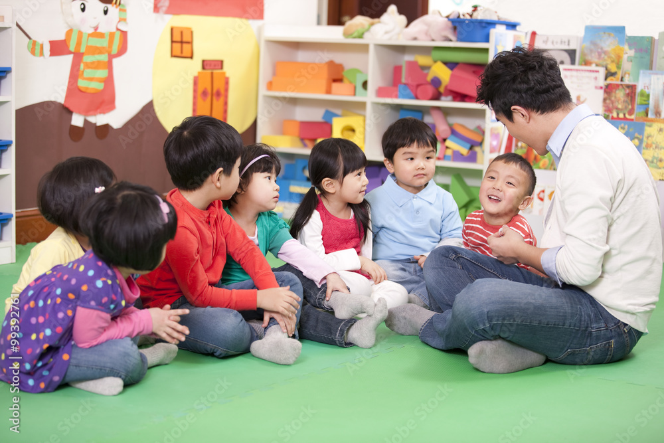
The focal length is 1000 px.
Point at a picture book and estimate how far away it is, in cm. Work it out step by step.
Position in the image: (604, 49)
Endpoints: (596, 26), (613, 80)
Span in the image = sqrt((613 - 596)**2 + (80 - 26)**2) = 57 px
Actual span ~ 26.8 cm
Distance from the camera = focal length * actual span / span in the image = 1000 * 26.8 / 57 = 470.2 cm
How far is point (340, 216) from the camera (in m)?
3.743
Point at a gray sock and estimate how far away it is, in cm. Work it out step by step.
Position in the image: (502, 356)
Endpoints: (468, 354), (545, 360)
Span in the image = sqrt((545 - 468)**2 + (360 - 354)**2) = 77 px
Actual span ~ 24.6 cm
Distance from the camera = focal length * actual span / span in the image = 1000 * 24.6 / 77 = 319.5 cm
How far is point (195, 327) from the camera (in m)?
3.240
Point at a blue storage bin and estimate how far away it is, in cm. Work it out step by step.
Position in the image: (478, 28)
Endpoints: (457, 30), (520, 24)
Span in the image = sqrt((520 - 457)**2 + (30 - 24)**2) = 63 px
Actual span ~ 30.7 cm
Distance from the camera = focal length * actual span / span in the image = 1000 * 30.7 / 63 = 487.3 cm
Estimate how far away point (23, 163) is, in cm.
432.6
